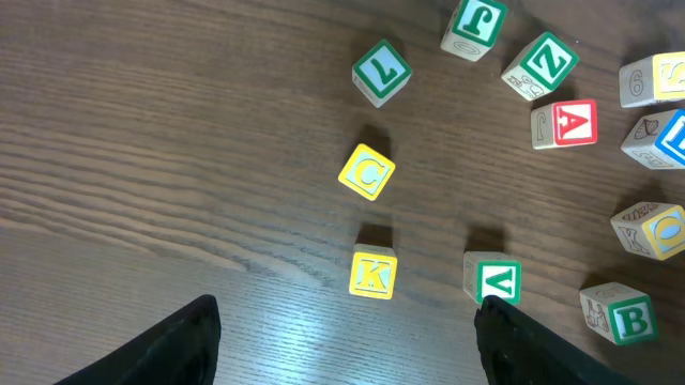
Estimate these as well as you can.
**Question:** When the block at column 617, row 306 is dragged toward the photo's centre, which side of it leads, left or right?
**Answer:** left

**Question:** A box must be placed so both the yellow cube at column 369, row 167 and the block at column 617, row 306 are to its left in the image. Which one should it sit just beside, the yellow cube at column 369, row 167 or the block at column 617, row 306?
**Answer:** the block

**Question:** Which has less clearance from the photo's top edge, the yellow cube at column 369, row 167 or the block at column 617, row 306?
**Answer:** the yellow cube

